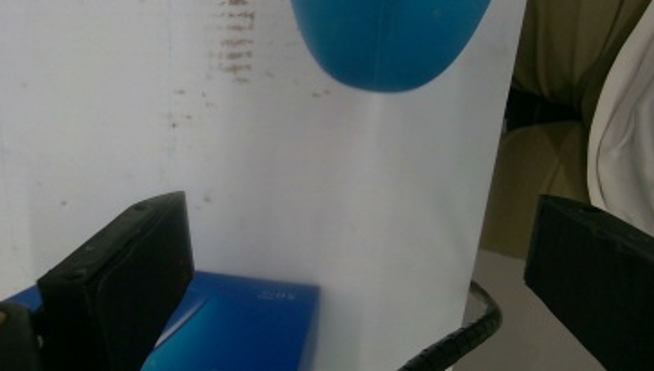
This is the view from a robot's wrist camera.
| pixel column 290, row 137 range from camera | 35.6 cm |
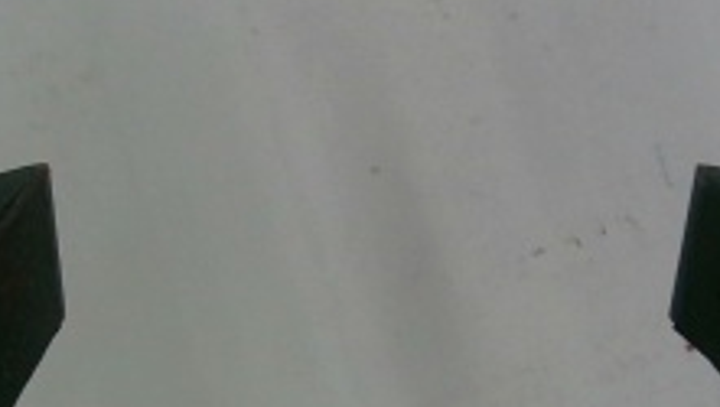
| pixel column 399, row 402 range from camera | 24.0 cm |
